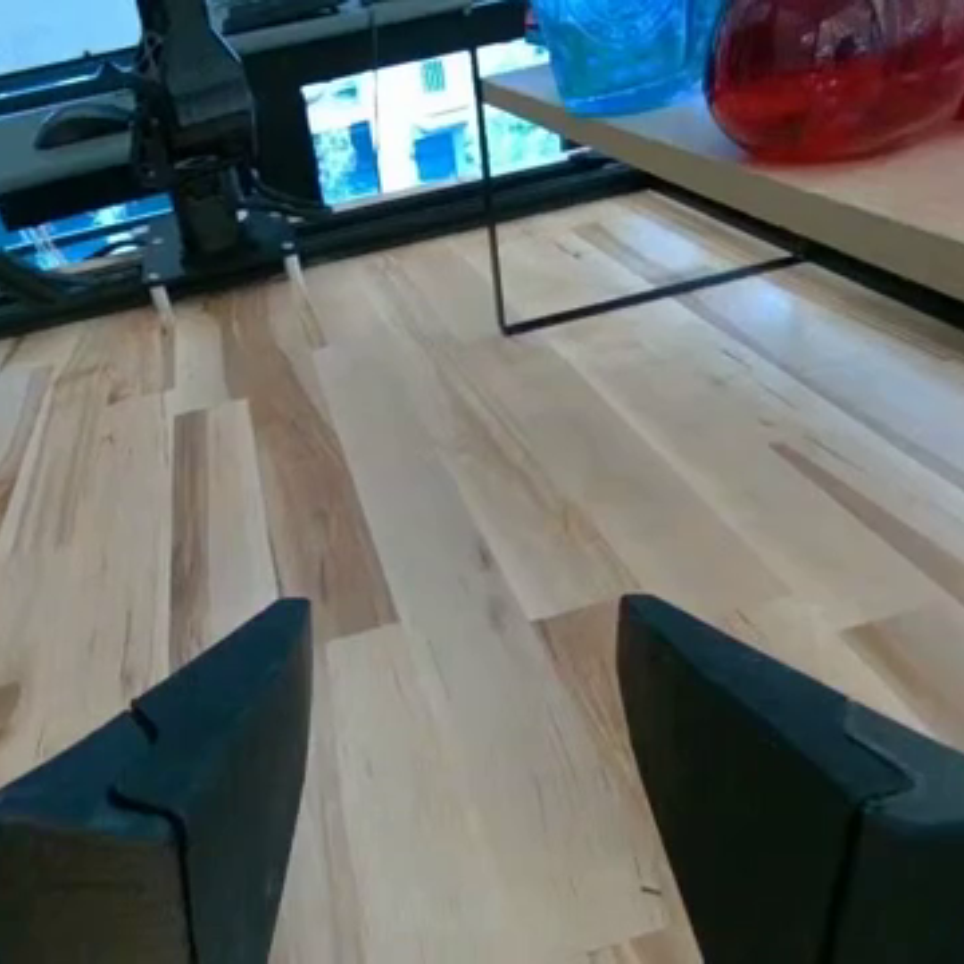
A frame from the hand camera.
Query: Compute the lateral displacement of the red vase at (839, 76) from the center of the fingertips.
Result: Probably 10.0 cm to the right.
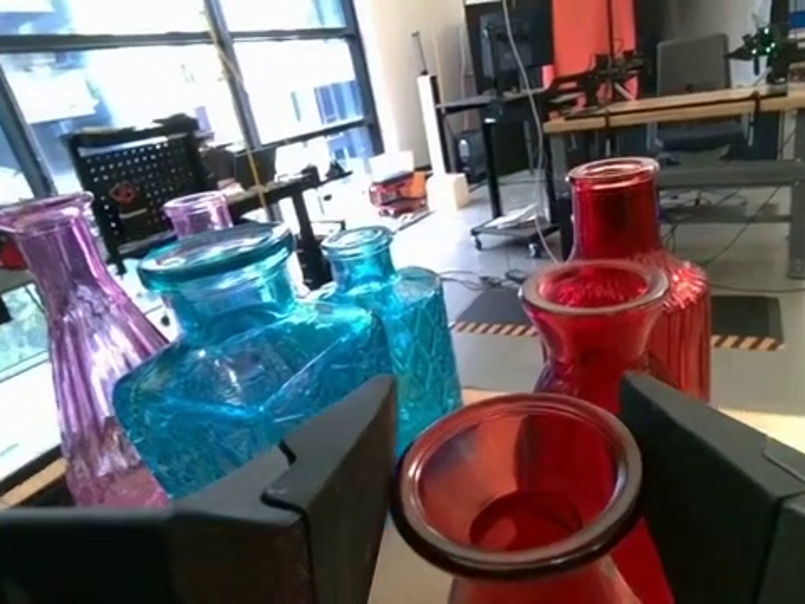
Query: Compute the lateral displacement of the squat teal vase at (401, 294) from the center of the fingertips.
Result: Probably 3.5 cm to the left.
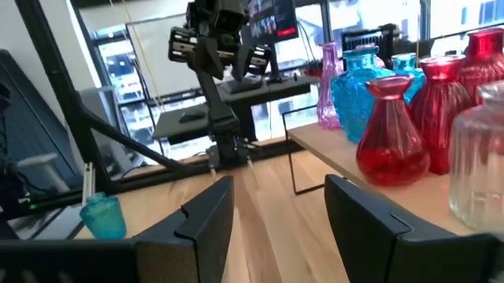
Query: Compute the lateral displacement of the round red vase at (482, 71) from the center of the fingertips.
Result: Probably 20.8 cm to the right.
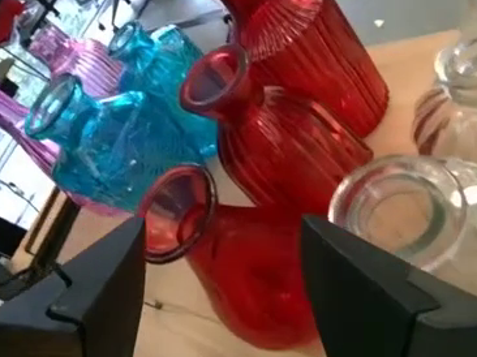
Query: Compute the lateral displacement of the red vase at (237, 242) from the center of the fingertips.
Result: Probably 1.2 cm to the right.
